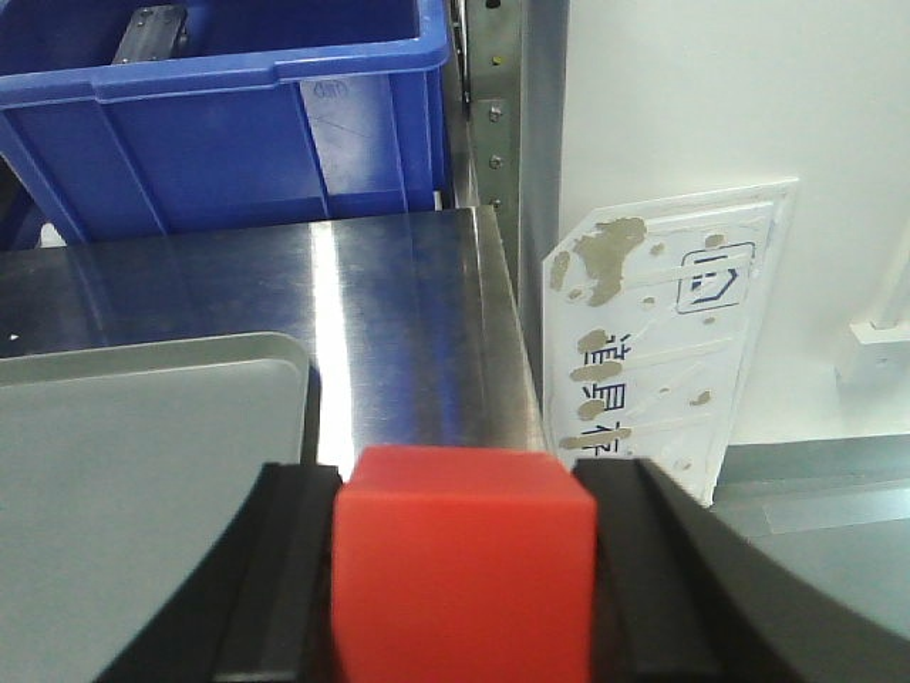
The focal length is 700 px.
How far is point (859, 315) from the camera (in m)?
1.02
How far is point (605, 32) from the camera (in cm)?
70.1
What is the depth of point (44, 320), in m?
0.51
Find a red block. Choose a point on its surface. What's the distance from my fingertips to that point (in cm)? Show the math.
Where the fingertips would meet: pixel (455, 491), depth ≈ 12.0 cm
Red block: pixel (458, 520), depth ≈ 8.5 cm
Forward = object depth - fingertip depth = 8.5 - 12.0 = -3.5 cm
Right of the fingertips ≈ 0.0 cm
Down from the fingertips ≈ -0.5 cm
Straight-line distance = sqrt(forward^2 + right^2 + down^2) = sqrt((-3.5)^2 + 0.0^2 + (-0.5)^2) = 3.5 cm
